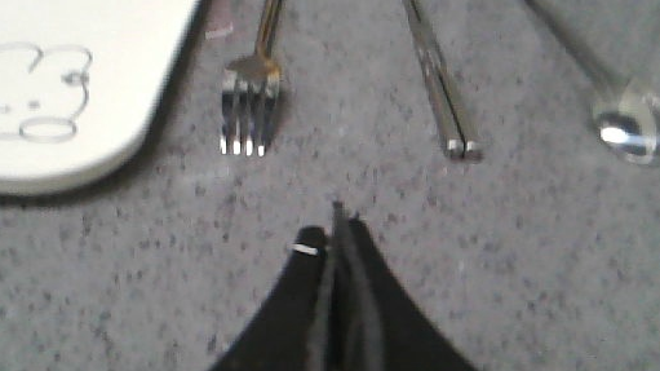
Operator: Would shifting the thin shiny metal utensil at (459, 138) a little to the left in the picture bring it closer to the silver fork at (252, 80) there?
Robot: yes
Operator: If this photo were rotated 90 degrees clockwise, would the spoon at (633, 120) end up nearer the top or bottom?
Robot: bottom
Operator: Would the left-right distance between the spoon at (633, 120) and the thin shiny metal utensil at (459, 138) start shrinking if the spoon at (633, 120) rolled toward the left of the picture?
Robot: yes
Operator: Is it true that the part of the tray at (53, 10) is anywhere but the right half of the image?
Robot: yes
